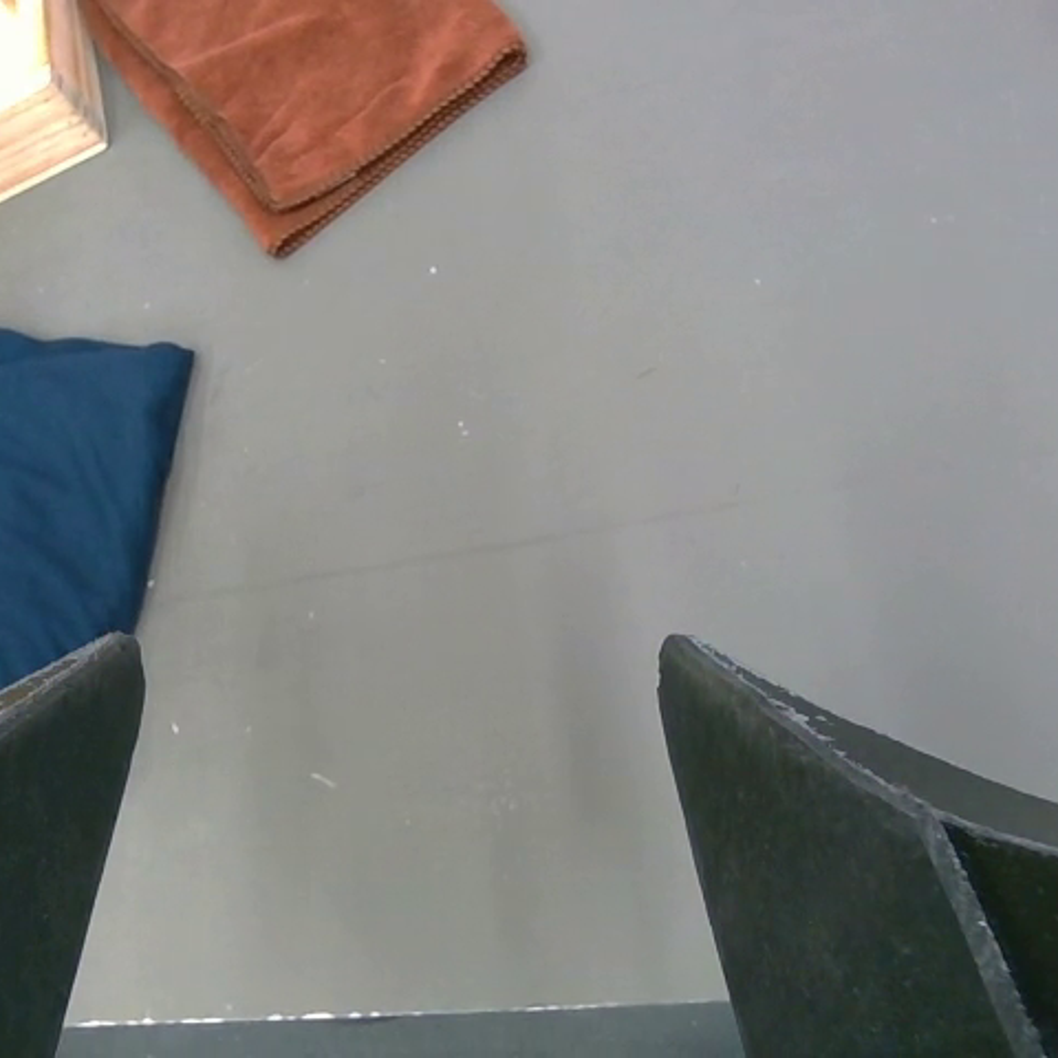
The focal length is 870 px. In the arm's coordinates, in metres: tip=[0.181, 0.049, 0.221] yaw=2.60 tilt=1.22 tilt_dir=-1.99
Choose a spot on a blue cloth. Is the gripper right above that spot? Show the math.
Blue cloth: pixel (16, 468)
Spot straight below the gripper: (573, 754)
Gap right in the image ~ -0.260 m
Gap up in the image ~ 0.139 m
Image right, in the arm's axes = (cos(yaw), sin(yaw)) = (cos(2.60), sin(2.60)) = (-0.857, 0.516)
Image up, in the arm's axes = (-sin(yaw), cos(yaw)) = (-0.516, -0.857)
Move = gap right * image right + gap up * image up = -0.260 * (-0.857, 0.516) + 0.139 * (-0.516, -0.857) = (0.151, -0.253) m
Target = tip + move = (0.181, 0.049) + (0.151, -0.253) = (0.332, -0.204) m
Distance to move = sqrt(0.151**2 + (-0.253)**2) = 0.295 m
Lined up (within 0.02 m)? 0.295 >= 0.02, so no
